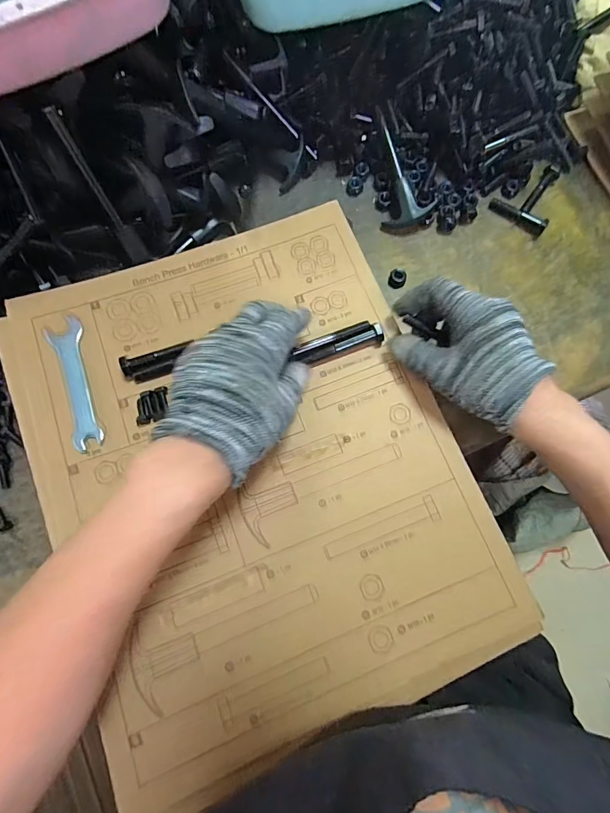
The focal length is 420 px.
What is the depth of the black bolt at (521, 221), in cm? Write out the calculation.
Opposite edges: (488, 203), (544, 231)
Real size across the view ~ 6.2 cm
Apparent size = sqrt((544 - 488)**2 + (231 - 203)**2) = 63 px
Depth = focal length * real size / apparent size = 420 * 6.2 / 63 = 41.3 cm
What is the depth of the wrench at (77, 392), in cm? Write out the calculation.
Opposite edges: (66, 317), (100, 446)
Real size across the view ~ 10.6 cm
Apparent size = sqrt((100 - 66)**2 + (446 - 317)**2) = 133 px
Depth = focal length * real size / apparent size = 420 * 10.6 / 133 = 33.5 cm
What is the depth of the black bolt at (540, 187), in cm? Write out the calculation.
Opposite edges: (555, 166), (526, 213)
Real size across the view ~ 5.5 cm
Apparent size = sqrt((555 - 526)**2 + (213 - 166)**2) = 55 px
Depth = focal length * real size / apparent size = 420 * 5.5 / 55 = 42.0 cm
